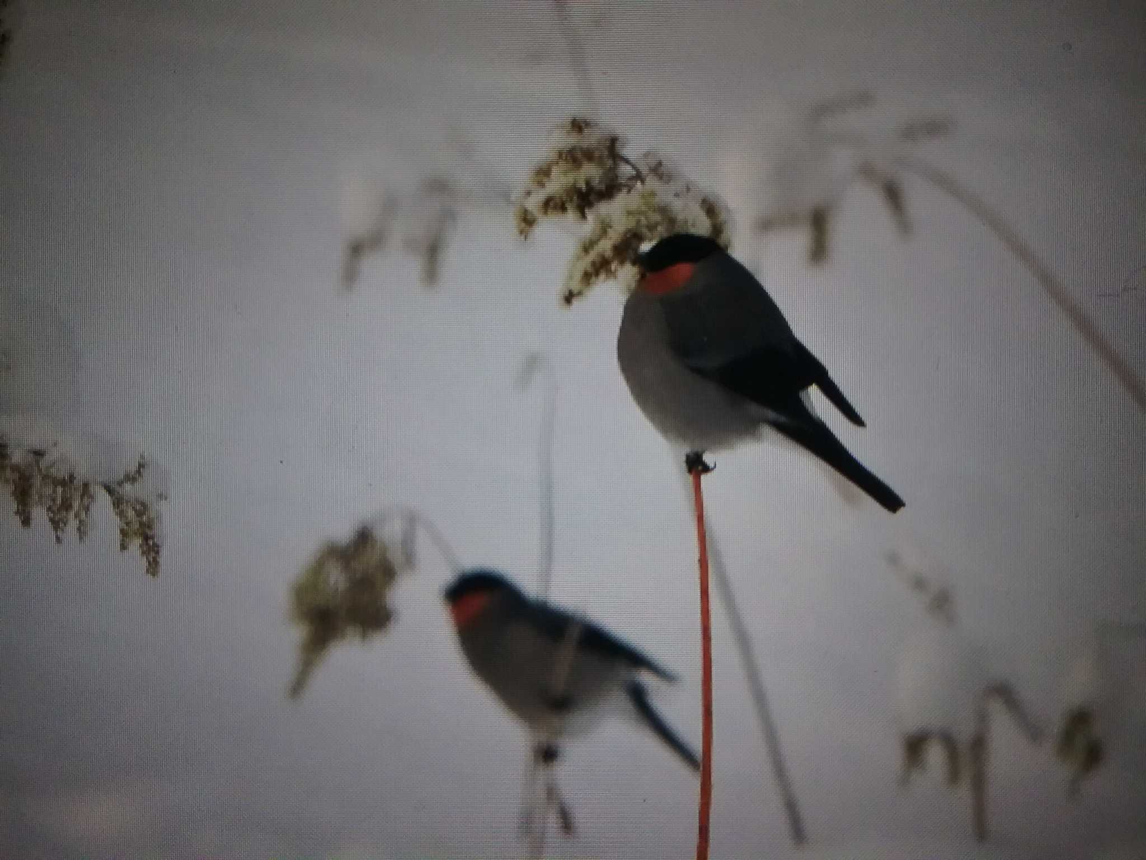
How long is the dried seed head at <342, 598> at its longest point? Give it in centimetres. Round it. 8 centimetres
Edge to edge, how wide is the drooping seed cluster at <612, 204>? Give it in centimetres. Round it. 7 centimetres
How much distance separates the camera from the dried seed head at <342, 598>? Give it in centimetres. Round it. 43 centimetres
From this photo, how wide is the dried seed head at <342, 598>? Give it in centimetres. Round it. 4 centimetres
